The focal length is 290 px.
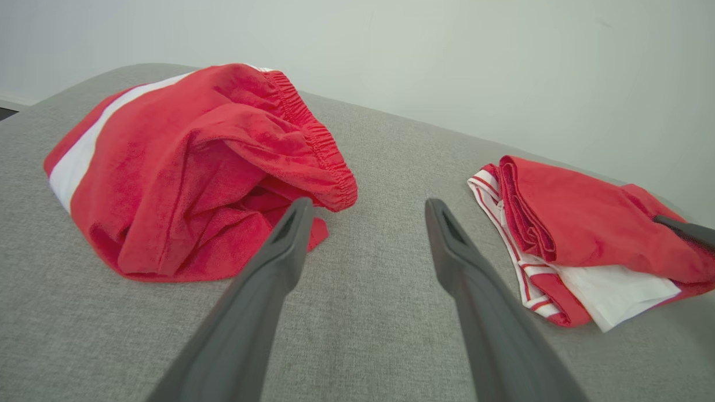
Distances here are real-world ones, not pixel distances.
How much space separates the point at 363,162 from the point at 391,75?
0.310 metres

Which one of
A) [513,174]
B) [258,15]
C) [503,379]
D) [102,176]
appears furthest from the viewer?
[258,15]

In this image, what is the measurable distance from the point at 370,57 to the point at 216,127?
438mm

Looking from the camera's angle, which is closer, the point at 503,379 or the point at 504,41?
the point at 503,379

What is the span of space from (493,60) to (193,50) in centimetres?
54.1

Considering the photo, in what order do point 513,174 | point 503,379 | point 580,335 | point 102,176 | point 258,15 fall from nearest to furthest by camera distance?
point 503,379 < point 102,176 < point 580,335 < point 513,174 < point 258,15

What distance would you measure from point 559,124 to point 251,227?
0.656m

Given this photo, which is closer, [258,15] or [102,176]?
[102,176]

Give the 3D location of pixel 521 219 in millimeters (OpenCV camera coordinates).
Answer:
(140, 15, 238)

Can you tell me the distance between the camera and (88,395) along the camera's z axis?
0.367 feet

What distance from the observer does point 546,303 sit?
0.679 ft

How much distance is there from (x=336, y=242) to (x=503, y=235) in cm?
15.8

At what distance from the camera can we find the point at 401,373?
157 mm

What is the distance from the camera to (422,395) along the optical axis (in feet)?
0.503

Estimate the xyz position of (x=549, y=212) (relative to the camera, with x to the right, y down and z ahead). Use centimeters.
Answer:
(15.8, 1.0, 22.8)

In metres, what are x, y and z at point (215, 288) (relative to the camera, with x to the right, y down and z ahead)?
(-0.078, 0.048, 0.156)

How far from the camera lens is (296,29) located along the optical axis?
46.3cm

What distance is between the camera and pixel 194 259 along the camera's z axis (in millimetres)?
156

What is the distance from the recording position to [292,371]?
0.142 m

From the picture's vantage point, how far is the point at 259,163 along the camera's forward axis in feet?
0.448

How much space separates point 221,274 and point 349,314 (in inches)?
3.03

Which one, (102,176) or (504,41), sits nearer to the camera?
(102,176)

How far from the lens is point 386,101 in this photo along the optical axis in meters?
0.545
